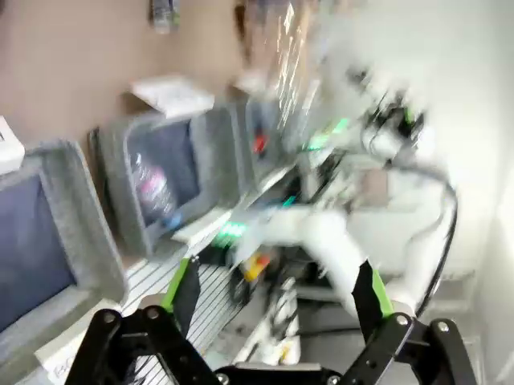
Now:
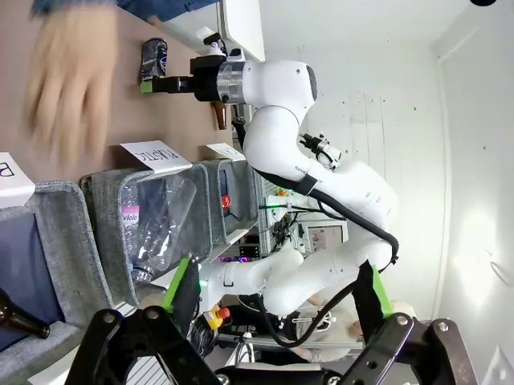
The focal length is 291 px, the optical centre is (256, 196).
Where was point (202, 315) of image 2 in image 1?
[237, 268]
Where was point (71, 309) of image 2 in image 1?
[83, 272]
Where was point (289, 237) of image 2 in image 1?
[333, 181]
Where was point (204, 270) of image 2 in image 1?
[239, 218]
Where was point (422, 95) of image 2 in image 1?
[466, 36]
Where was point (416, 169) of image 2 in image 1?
[462, 113]
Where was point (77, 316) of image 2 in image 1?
[90, 279]
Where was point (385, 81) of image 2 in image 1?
[427, 20]
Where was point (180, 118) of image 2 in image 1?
[202, 58]
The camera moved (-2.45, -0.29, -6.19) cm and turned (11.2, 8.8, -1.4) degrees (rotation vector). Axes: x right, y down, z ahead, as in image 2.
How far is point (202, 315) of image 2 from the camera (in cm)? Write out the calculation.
Match in image 1: (237, 268)
Lens distortion: too large to triangulate
Depth by eye ≈ 101.2 cm
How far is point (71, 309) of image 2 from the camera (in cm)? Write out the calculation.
Match in image 1: (83, 272)
Lens distortion: too large to triangulate
Depth by eye ≈ 34.7 cm
